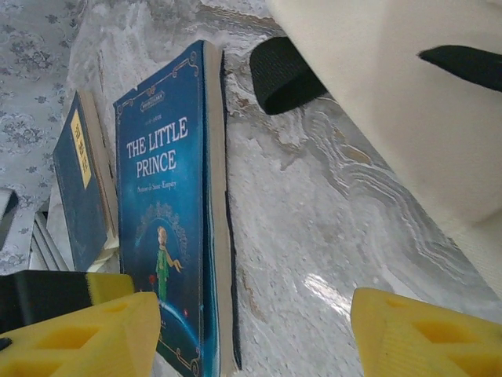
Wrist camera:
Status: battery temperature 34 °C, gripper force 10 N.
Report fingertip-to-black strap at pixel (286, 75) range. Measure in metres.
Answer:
Roughly 0.099 meters.
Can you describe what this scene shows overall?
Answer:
Two dark blue books lie on a shiny grey marble-patterned surface, and the larger one is titled The Little Prince. A cream fabric item with black parts is at the upper right. Yellow gripper fingers show at the bottom edge of the view.
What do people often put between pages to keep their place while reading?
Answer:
A bookmark
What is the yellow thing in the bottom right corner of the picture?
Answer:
A gripper finger
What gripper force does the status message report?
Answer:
The gripper force is 10 N.
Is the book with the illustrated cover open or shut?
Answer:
Shut
